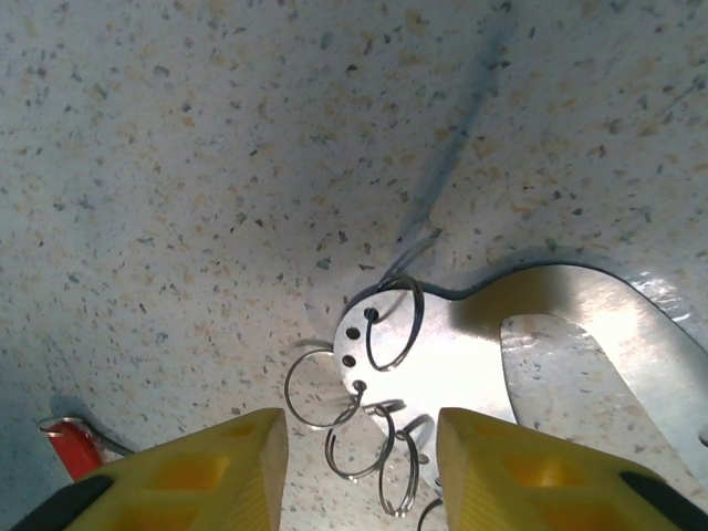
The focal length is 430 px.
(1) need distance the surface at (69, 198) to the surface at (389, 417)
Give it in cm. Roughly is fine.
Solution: The distance is about 12cm.
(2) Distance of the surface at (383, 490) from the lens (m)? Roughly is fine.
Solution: Its depth is about 0.15m.
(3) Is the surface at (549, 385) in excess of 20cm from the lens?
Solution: No.
